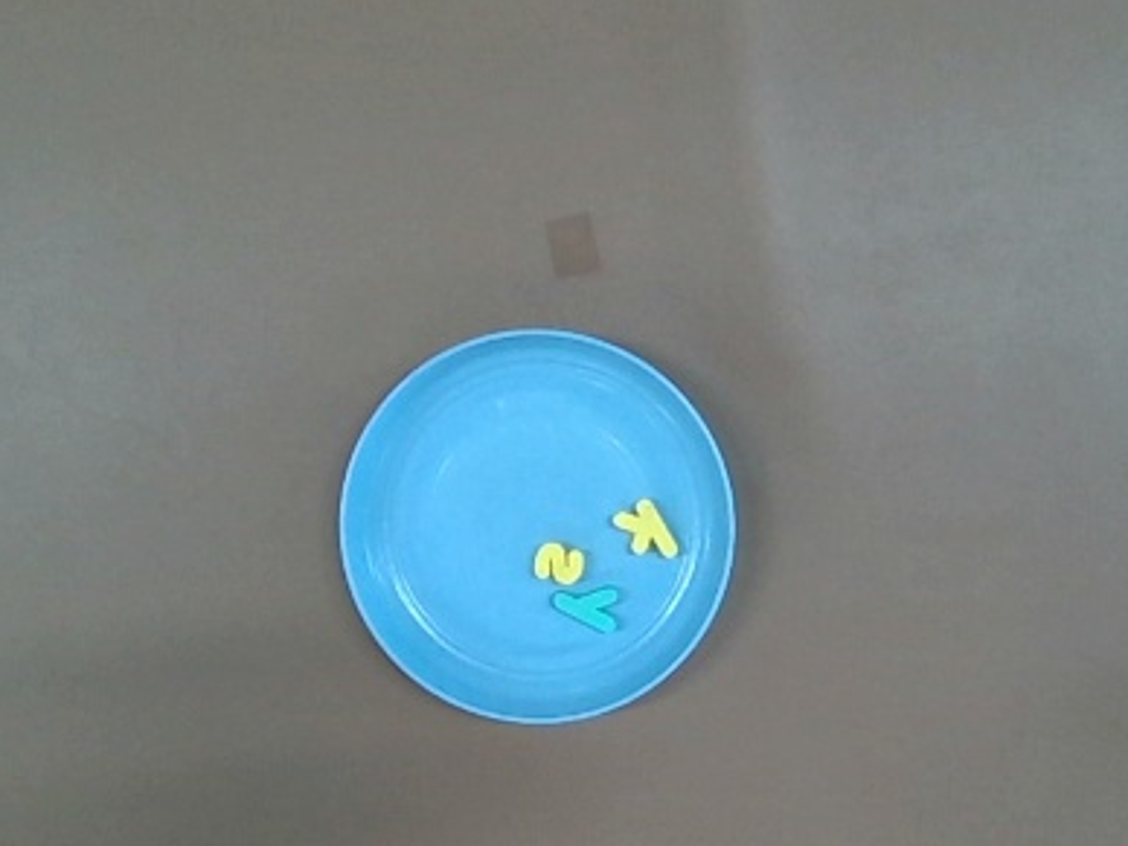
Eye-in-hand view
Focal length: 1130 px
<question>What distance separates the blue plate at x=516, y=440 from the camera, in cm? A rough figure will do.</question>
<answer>58 centimetres</answer>
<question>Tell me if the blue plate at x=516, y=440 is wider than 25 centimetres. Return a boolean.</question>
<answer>False</answer>
